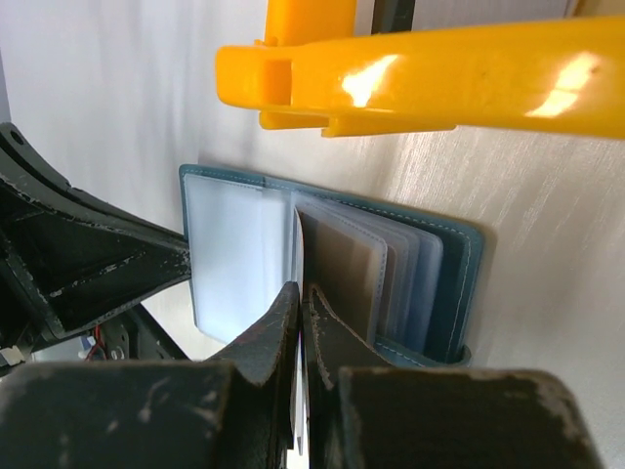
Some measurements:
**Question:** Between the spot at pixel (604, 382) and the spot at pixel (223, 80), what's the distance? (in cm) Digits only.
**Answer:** 12.5

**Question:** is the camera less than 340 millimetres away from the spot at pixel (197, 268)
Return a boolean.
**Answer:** true

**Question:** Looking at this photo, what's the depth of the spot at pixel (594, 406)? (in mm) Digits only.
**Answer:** 109

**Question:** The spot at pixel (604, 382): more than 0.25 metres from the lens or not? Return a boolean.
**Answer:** false

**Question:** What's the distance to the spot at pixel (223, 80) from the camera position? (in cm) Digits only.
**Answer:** 6.7

